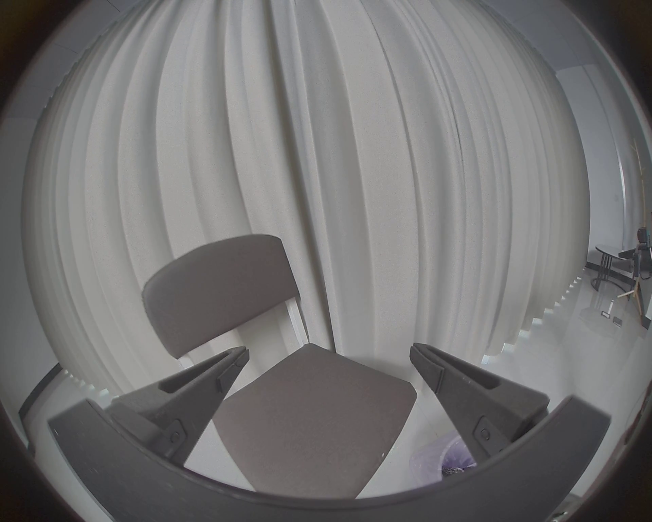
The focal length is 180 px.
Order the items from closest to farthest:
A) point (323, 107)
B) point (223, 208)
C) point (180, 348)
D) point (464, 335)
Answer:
point (180, 348)
point (323, 107)
point (223, 208)
point (464, 335)

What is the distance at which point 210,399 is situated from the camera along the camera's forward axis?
0.179 ft

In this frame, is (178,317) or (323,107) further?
(323,107)

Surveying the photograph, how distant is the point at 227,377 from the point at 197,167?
21.72 inches

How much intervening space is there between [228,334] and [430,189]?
0.78m

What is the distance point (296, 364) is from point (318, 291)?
0.747 ft

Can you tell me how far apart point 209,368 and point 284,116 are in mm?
537

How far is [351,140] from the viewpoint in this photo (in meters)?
0.42

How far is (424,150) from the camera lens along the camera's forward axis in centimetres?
40.1

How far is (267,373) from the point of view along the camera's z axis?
44.0 cm

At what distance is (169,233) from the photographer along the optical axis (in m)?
0.43

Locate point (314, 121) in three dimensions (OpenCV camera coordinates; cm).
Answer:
(-2.6, -32.5, 34.3)

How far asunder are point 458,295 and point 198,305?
708 mm

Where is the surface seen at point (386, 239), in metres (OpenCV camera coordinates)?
(0.170, -0.063, 0.477)

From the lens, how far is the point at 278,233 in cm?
46.2

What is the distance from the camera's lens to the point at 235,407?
32.2 cm

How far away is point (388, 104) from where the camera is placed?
1.136 feet

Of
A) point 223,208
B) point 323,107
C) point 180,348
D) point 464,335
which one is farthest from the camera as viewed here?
point 464,335

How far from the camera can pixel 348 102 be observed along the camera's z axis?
392 millimetres

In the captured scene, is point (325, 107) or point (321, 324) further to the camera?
point (321, 324)

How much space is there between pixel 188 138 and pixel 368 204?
566 mm

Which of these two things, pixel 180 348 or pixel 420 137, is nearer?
pixel 180 348

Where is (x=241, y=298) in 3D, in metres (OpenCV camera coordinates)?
(-0.199, 0.089, 0.390)
